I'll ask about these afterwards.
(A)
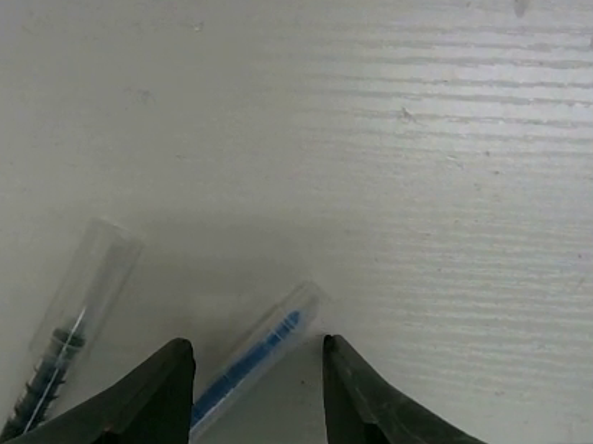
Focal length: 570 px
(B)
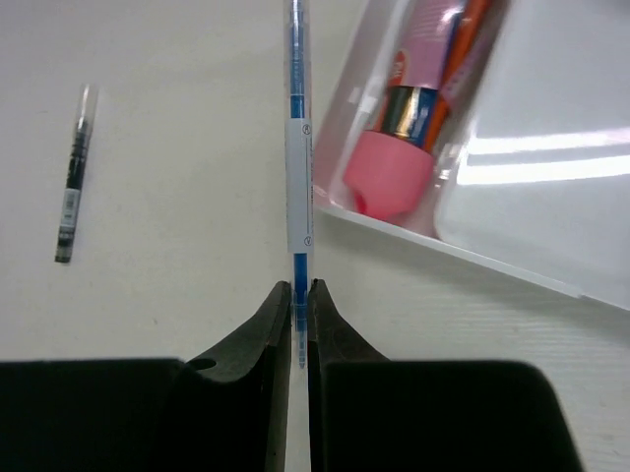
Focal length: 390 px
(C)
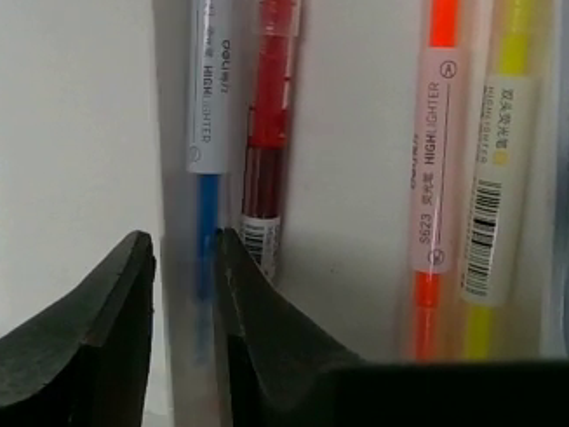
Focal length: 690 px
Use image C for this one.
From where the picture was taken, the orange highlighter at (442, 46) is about fourteen centimetres away.
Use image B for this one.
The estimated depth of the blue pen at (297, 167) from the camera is fourteen centimetres.
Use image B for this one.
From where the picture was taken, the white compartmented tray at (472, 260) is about twenty-one centimetres away.
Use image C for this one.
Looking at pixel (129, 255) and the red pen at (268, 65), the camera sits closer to pixel (129, 255).
